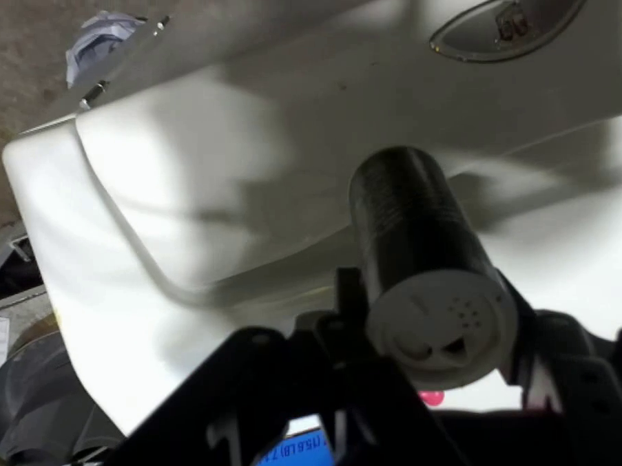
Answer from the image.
The point at <193, 279> lies at roughly 33 cm from the camera.
The range from the camera to the black container located at <403, 202> is 16 cm.
Behind the point at <547, 109>, at a greater camera distance, sits the point at <24, 266>, by 114 cm.
As the crow flies, the black container located at <403, 202> to the point at <319, 39> is 18 cm.
Relative to the camera, the point at <319, 39> sits at a depth of 30 cm.
The depth of the point at <369, 101> is 31 cm.
